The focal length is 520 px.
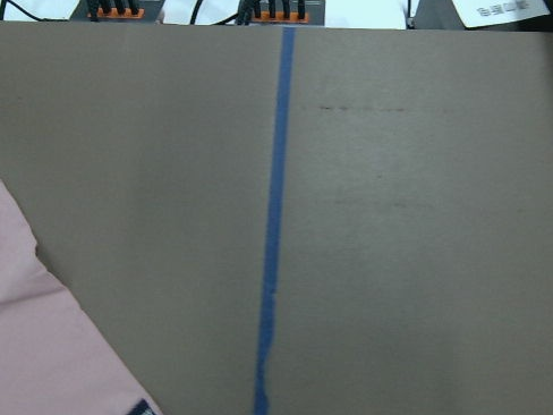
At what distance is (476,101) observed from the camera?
1.338 feet

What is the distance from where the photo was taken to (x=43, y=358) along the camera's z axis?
1.144 feet

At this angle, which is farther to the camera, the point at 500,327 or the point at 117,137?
the point at 117,137

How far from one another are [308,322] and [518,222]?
0.538 feet

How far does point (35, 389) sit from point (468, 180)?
330 mm

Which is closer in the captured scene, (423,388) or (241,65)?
(423,388)

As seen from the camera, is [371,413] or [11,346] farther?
[11,346]

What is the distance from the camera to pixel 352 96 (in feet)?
1.354

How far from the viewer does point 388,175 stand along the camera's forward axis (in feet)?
1.271

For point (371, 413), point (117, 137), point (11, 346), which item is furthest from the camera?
point (117, 137)

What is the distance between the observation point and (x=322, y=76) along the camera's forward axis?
0.421 m

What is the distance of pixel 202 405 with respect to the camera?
0.334m

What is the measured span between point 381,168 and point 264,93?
111 mm

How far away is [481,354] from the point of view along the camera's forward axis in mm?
339

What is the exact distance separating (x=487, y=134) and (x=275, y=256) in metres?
0.186

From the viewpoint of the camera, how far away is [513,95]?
408mm

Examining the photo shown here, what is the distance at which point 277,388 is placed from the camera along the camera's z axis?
1.103 feet

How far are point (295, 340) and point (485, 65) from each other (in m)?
0.265

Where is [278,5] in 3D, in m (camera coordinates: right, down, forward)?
(0.002, -0.206, 0.529)

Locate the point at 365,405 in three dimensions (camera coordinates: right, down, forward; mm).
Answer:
(56, 124, 331)

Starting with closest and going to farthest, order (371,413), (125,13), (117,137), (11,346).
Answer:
(371,413)
(11,346)
(117,137)
(125,13)

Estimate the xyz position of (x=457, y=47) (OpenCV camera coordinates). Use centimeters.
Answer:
(14.8, -13.1, 42.6)

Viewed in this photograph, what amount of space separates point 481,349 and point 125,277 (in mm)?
243
